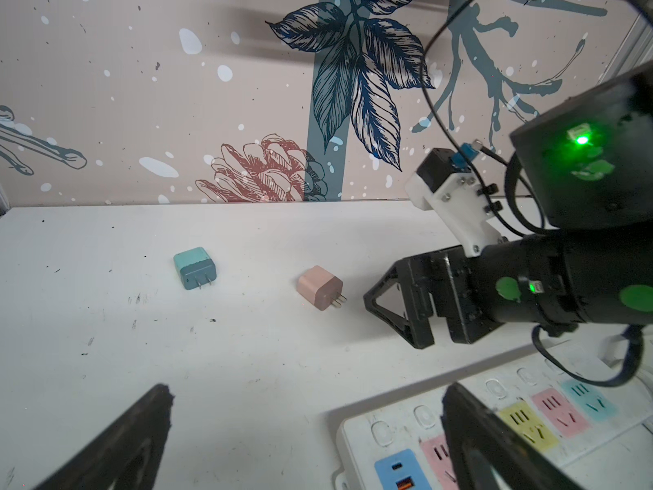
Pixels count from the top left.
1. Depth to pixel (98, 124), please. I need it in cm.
About 42.1 centimeters.
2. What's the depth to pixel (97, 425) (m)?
About 0.218 meters.
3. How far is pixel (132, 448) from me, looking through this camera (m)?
About 0.072 meters.
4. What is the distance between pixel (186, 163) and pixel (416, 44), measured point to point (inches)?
About 18.5 inches.
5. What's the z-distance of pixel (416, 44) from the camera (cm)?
About 50.7 centimeters.
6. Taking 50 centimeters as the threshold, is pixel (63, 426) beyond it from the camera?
No.
